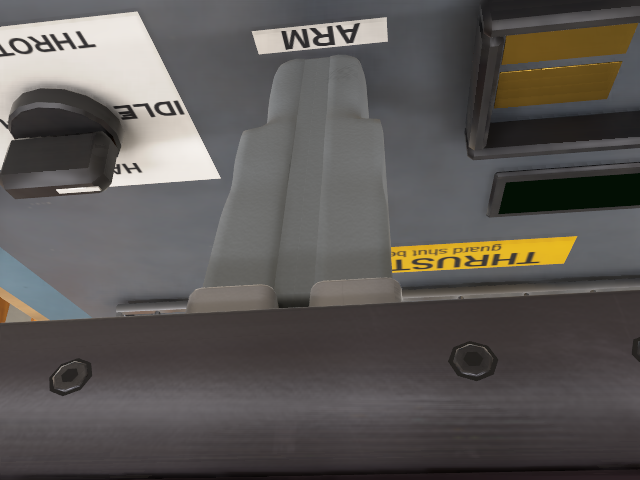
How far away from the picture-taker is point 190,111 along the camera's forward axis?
18.2 cm

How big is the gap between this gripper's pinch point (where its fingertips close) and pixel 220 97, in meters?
0.041

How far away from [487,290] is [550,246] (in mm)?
40

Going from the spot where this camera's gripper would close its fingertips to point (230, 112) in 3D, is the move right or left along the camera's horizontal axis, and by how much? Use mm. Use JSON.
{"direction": "left", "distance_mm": 28}

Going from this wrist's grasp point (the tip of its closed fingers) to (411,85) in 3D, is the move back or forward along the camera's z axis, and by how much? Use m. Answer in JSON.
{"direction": "forward", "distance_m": 0.022}

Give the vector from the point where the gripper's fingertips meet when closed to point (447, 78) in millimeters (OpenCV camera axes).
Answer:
(34, -13, 19)

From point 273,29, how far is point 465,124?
6.8cm

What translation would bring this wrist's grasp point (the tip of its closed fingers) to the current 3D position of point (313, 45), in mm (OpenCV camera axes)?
(-3, -18, 8)

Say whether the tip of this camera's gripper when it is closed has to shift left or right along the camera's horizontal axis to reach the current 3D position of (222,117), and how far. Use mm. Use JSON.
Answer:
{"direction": "left", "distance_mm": 31}

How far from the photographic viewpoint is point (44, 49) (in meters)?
0.160

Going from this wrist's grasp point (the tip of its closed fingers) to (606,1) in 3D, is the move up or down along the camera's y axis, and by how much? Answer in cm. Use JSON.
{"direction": "up", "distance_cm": 2.1}

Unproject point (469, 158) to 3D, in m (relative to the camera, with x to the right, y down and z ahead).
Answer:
(0.050, -0.027, 0.203)

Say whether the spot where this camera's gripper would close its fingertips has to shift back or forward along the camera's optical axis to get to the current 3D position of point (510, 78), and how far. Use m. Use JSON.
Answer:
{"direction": "forward", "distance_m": 0.019}

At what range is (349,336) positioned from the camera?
0.217ft

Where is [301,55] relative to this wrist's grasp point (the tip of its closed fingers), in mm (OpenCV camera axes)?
(-6, -17, 12)

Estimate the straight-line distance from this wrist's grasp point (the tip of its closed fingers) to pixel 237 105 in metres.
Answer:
0.040

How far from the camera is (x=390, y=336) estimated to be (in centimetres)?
6.5

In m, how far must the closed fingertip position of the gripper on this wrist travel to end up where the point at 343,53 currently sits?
0.021

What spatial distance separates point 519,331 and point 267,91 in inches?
5.02

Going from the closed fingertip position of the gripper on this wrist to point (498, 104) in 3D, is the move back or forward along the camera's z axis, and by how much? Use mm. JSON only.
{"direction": "forward", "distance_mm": 28}
